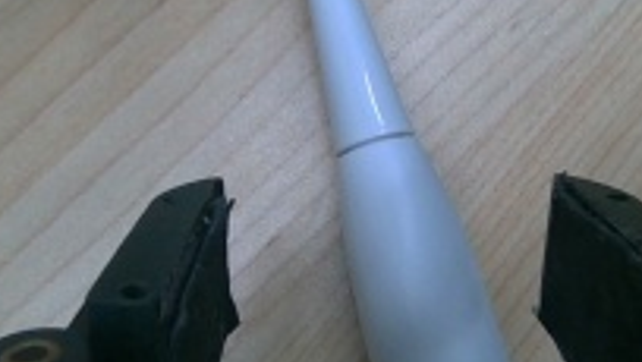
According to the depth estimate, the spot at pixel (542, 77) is 14.8 cm from the camera.
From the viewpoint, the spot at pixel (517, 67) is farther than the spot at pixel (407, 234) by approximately 2.7 cm.
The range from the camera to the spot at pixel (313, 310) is 14.0 cm.
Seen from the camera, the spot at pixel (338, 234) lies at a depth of 14.2 cm.
